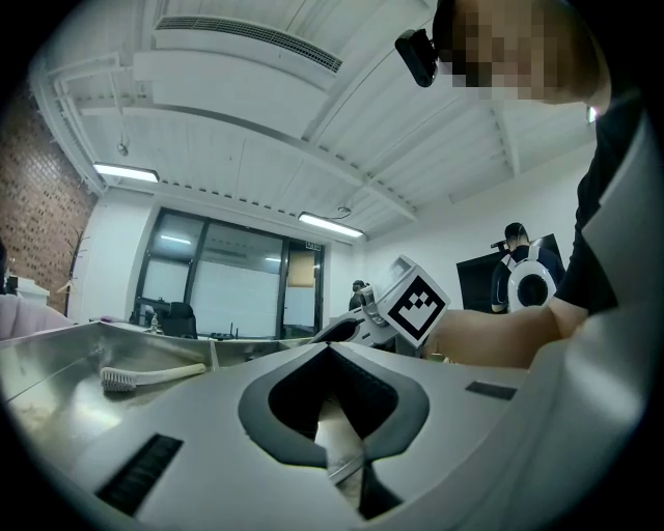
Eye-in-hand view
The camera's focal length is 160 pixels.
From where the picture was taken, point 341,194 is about 243 centimetres away.
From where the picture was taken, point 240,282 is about 259 centimetres away.
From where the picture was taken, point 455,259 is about 206 centimetres away.
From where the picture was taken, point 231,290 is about 248 centimetres away.
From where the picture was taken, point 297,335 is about 305 centimetres away.
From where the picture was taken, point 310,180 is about 215 centimetres away.
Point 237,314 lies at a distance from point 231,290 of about 43 centimetres.
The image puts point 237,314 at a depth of 245 centimetres.
